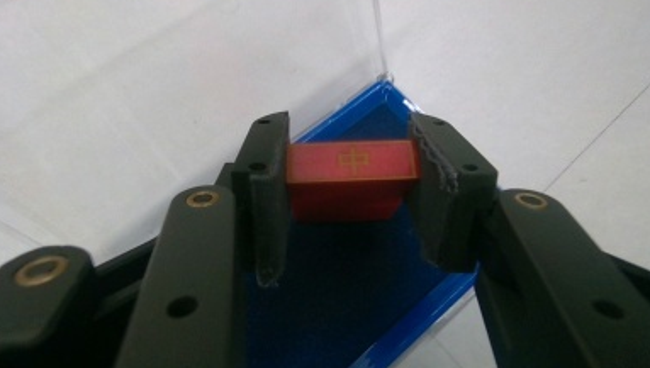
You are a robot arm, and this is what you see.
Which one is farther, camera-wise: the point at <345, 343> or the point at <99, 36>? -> The point at <99, 36>
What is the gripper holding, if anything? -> A small red block
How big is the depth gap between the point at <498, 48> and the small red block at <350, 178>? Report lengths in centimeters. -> 8.2 centimetres
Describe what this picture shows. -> A black two-fingered gripper holds a small red block with a gold-coloured mark above a blue tray on a pale surface.
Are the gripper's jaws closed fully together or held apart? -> Held apart
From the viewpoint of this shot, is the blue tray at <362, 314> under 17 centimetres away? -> Yep
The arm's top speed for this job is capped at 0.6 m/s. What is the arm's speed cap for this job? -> The arm's speed is capped at 0.6 m/s.
